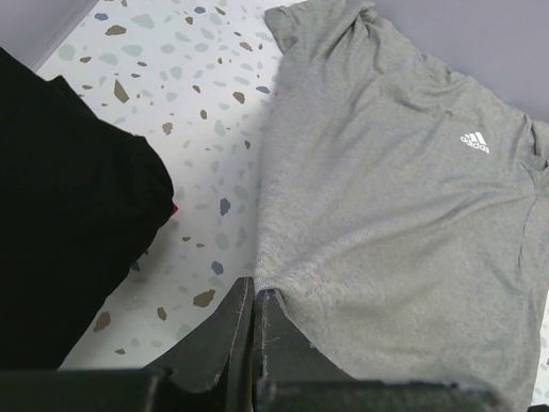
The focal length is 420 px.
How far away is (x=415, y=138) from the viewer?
2.061ft

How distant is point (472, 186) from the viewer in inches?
24.91

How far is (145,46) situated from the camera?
0.53 meters

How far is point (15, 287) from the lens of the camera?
1.002 ft

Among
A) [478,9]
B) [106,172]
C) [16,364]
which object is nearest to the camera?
[16,364]

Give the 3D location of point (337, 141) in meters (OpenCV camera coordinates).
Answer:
(0.087, -0.088, 0.575)

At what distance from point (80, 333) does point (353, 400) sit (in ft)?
1.11

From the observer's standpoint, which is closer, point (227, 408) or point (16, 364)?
point (227, 408)

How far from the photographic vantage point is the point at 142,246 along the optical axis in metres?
0.35

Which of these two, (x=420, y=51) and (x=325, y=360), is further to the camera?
(x=420, y=51)

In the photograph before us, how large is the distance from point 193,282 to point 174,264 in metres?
0.03

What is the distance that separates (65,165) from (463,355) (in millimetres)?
474

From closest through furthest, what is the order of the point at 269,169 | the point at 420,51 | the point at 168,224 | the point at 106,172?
the point at 106,172 → the point at 168,224 → the point at 269,169 → the point at 420,51

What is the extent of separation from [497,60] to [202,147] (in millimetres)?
523

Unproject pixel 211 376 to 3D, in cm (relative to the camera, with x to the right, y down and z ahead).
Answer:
(-1.1, 2.9, 6.9)

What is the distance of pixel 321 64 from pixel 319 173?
0.20 m

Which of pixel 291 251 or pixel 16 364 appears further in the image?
pixel 291 251

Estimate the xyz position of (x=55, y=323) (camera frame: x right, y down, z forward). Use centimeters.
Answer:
(-16.3, 8.8, 30.7)

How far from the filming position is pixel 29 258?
31.3 centimetres

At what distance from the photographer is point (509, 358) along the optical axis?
1.647 feet

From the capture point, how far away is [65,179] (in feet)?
1.14

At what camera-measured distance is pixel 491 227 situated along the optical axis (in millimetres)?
611

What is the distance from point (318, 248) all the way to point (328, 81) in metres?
0.28
